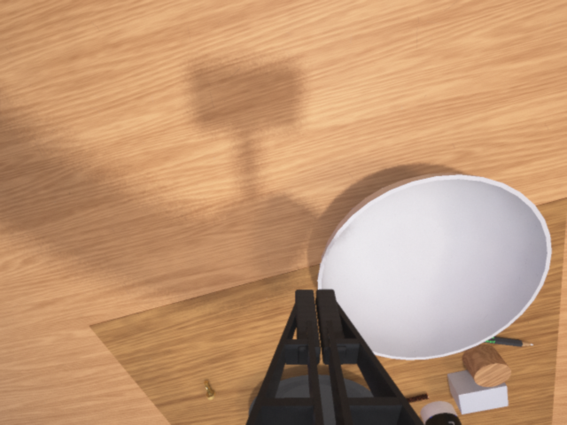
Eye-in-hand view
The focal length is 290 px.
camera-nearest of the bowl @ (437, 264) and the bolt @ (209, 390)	the bowl
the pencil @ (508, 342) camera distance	0.335m
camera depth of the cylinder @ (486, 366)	0.326m
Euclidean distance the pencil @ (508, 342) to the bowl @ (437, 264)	0.147m
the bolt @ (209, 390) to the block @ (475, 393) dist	0.327m
